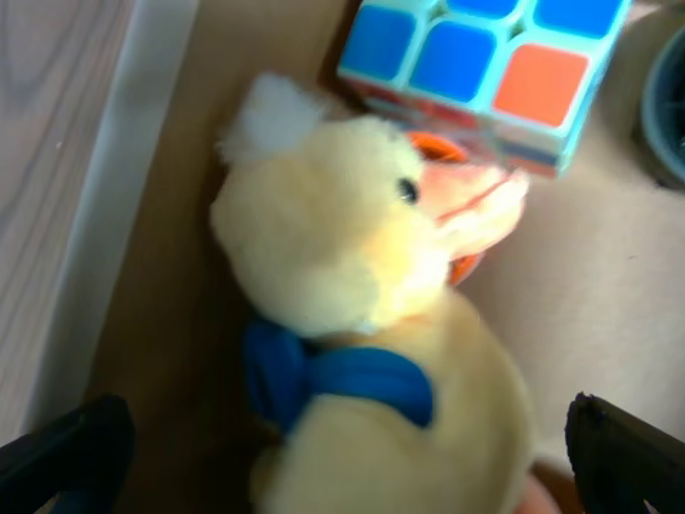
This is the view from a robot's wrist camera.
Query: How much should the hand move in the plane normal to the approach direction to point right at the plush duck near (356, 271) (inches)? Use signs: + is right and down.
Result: [0.1, -1.2]
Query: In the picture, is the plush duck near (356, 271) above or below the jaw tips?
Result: above
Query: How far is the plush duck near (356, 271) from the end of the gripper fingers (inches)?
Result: 1.2
